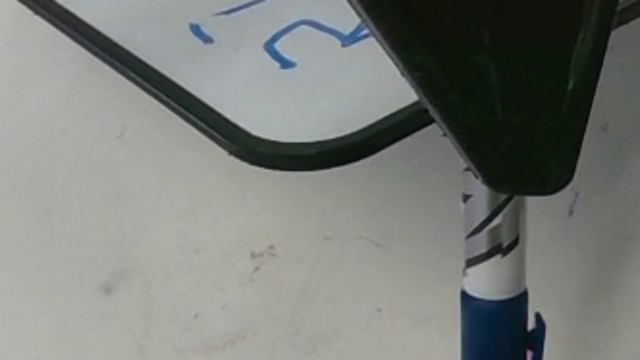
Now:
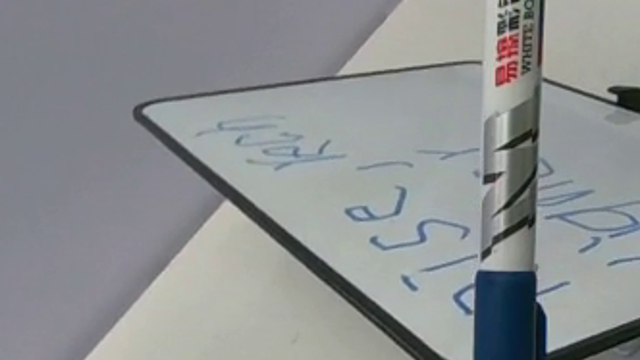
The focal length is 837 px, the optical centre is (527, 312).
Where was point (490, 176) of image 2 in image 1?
moved
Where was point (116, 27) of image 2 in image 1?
out of view
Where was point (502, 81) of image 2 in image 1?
out of view
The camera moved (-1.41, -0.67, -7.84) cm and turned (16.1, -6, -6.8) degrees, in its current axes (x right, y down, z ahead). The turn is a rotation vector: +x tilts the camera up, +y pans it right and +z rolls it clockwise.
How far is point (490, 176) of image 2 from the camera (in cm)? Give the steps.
In image 1: it moved, so can't triangulate
Estimated depth: about 13.3 cm
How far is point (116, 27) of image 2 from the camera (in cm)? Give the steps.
In image 1: out of view, so can't triangulate
Estimated depth: about 67.9 cm
